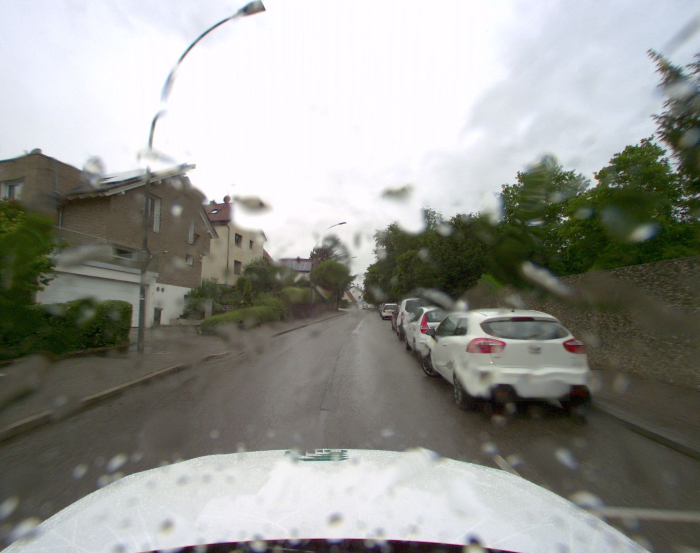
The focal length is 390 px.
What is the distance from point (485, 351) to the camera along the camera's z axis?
4.99 m

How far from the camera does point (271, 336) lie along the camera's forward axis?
58.3ft

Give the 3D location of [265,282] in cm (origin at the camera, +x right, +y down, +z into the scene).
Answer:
(-705, 52, 3129)

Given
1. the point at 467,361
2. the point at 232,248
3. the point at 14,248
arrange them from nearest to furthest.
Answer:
1. the point at 467,361
2. the point at 14,248
3. the point at 232,248

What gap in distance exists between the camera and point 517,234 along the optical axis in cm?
3512

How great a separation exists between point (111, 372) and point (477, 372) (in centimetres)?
693

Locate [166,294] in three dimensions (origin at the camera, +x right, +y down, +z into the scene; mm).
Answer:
(-11974, 1165, 24002)

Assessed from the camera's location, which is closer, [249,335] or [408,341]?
[408,341]

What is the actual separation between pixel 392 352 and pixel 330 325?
53.5 ft

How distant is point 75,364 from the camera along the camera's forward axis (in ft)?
26.6

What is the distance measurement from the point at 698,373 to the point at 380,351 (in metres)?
7.70

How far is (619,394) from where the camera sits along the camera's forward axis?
6.62m

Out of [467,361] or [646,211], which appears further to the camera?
[646,211]

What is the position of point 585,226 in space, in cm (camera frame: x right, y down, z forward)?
(1274, -262, 2319)

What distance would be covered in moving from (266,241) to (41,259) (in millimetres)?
38689

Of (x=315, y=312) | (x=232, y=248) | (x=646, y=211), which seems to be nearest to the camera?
(x=646, y=211)

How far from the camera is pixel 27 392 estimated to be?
18.4 feet

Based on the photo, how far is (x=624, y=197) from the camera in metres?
22.5

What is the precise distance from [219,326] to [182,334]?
167 centimetres

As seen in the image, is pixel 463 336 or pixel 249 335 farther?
pixel 249 335

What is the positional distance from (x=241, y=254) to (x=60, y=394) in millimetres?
36140

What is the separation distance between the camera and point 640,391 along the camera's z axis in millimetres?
6896

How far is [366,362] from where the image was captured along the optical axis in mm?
10369
